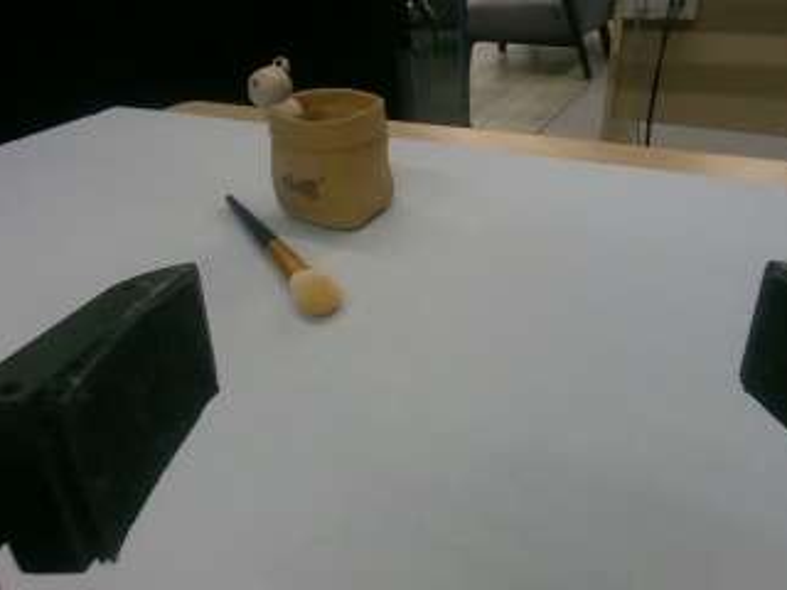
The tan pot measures 0.078 m across.
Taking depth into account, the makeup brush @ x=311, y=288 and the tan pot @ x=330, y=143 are 0.100 m apart.
